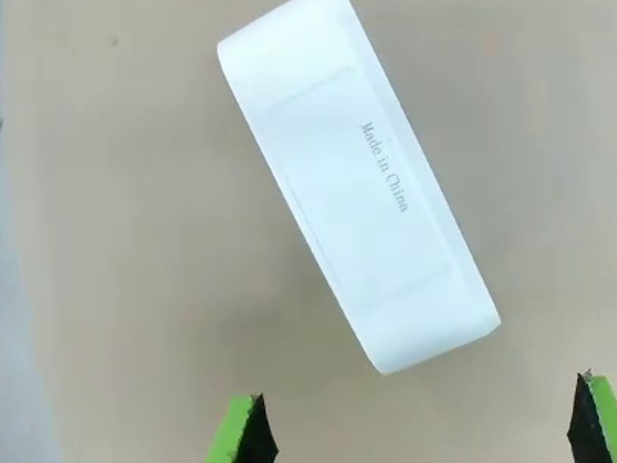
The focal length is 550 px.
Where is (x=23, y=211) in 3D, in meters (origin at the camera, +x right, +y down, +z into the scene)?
(-0.159, -0.011, 0.282)

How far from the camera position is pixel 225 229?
264 millimetres

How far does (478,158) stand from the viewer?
0.239 metres

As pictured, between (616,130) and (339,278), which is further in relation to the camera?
(616,130)

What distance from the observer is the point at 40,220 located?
0.281 meters

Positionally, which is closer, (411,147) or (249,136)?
(411,147)

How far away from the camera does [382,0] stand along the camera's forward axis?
0.233 meters

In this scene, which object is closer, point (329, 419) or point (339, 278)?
point (339, 278)

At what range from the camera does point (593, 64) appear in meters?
0.223

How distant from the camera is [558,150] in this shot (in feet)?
0.763

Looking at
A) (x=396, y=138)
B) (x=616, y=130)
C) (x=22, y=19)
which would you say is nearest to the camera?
(x=396, y=138)

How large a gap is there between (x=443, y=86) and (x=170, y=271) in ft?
0.520

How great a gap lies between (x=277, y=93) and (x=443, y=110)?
93 millimetres

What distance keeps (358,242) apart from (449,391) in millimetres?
122

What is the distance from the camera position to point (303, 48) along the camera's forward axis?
174 millimetres

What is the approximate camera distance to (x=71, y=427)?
0.992 feet

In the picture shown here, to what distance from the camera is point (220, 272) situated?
0.879ft

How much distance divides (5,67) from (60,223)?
0.094 m

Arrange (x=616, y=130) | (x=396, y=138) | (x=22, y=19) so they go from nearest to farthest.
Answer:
(x=396, y=138)
(x=616, y=130)
(x=22, y=19)

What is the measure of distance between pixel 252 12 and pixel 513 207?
5.92 inches

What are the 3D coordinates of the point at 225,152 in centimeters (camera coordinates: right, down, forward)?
(-3.9, -3.7, 25.7)

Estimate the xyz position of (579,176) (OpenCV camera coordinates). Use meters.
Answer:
(0.124, -0.026, 0.233)

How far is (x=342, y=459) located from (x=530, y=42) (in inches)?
8.98
